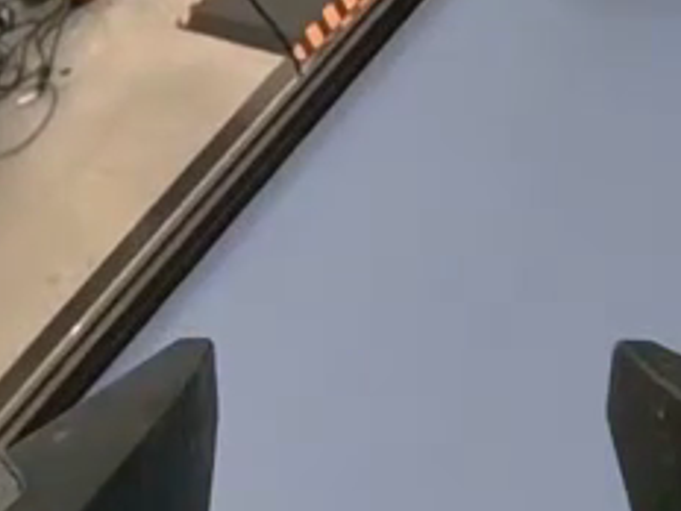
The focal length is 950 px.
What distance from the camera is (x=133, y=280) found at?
0.546 meters

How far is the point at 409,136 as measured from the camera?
548 mm

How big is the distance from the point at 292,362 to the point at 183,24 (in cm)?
206.5

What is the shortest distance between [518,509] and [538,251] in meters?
0.131

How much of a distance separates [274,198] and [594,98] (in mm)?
191

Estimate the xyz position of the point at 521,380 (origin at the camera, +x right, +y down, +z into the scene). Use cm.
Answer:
(8.0, 5.5, 42.4)

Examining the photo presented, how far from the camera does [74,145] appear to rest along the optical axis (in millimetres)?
2287

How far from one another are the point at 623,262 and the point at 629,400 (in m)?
0.350

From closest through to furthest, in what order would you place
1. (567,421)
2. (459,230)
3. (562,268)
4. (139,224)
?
(567,421) < (562,268) < (459,230) < (139,224)

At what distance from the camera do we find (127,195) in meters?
2.086

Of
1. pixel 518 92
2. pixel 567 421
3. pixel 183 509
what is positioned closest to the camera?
pixel 183 509

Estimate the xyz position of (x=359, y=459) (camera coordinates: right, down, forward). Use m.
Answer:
(0.008, 0.092, 0.432)

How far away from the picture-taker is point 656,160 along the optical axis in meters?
0.464

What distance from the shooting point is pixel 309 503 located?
0.427 metres

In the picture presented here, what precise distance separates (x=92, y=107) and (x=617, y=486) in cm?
215.9

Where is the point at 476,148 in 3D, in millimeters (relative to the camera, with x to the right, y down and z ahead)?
(74, -59, 519)

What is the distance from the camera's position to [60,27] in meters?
2.697

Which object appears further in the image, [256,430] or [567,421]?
[256,430]

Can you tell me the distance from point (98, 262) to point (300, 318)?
61.71 inches

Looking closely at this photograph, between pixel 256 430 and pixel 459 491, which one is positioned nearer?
pixel 459 491

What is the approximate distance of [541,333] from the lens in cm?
43.4

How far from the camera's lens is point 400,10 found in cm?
61.0

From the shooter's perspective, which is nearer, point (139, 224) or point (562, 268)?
point (562, 268)
